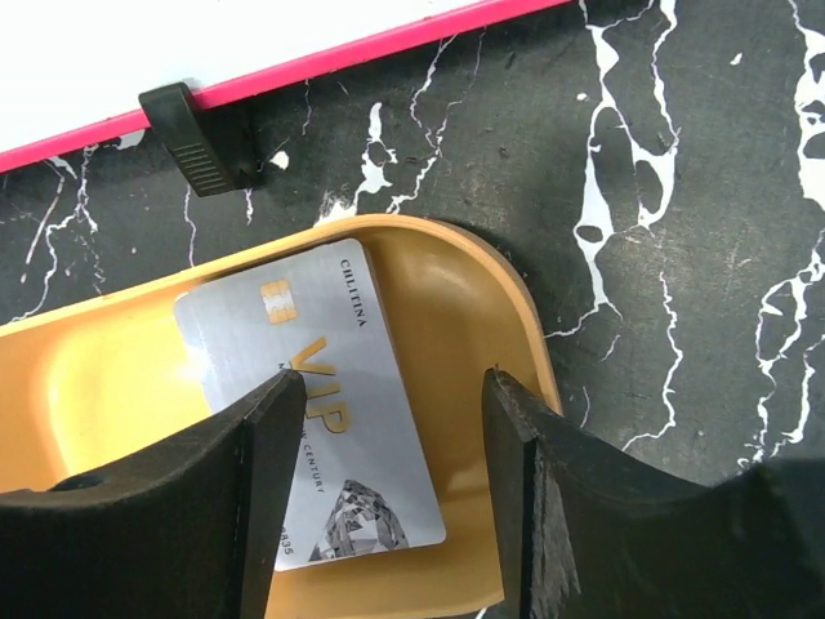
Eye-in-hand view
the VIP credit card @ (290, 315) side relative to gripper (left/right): left
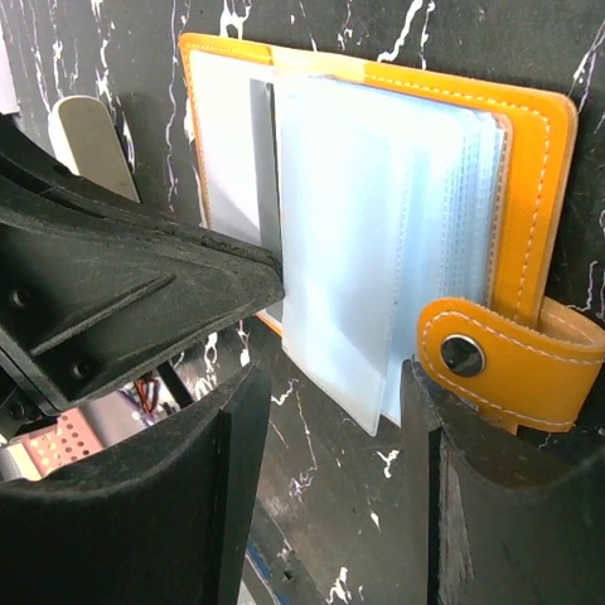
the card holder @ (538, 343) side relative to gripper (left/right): right
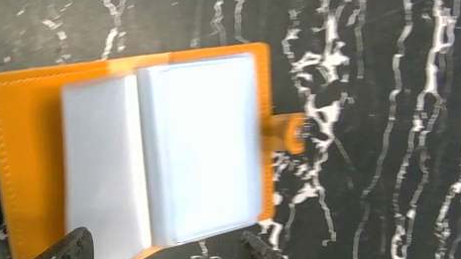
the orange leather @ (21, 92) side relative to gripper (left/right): left
